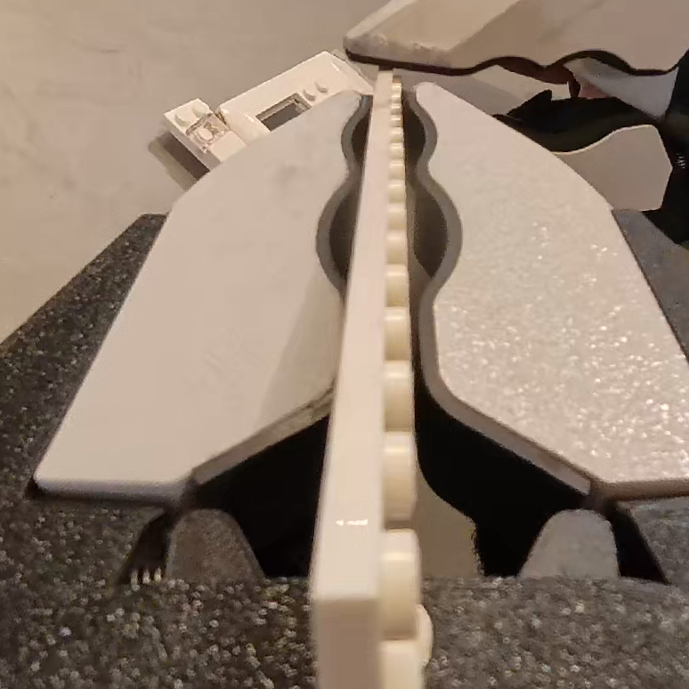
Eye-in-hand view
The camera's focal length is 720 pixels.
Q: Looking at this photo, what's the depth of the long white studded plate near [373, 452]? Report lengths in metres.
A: Close to 0.05 m.
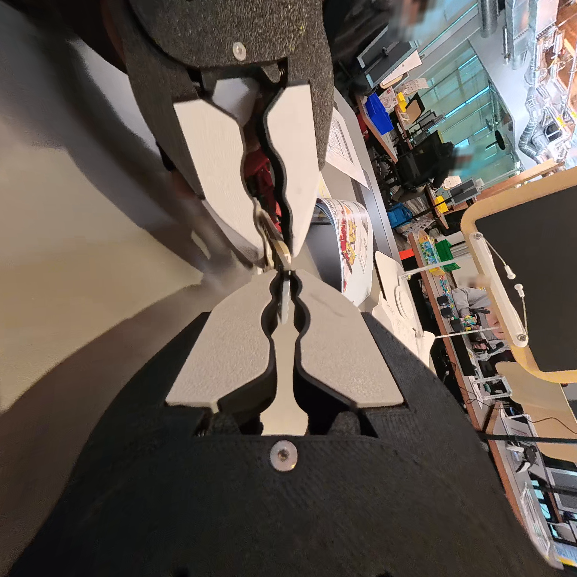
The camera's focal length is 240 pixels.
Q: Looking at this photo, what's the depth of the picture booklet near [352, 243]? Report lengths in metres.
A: Close to 0.32 m.
